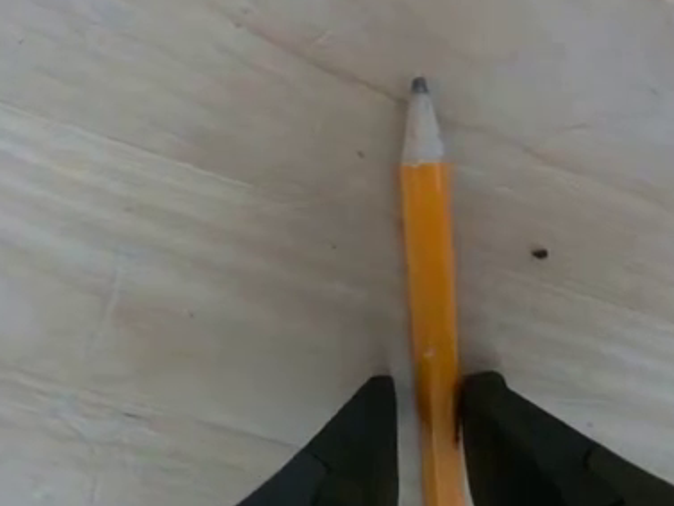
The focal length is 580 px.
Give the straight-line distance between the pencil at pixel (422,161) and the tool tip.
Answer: roughly 1.8 in
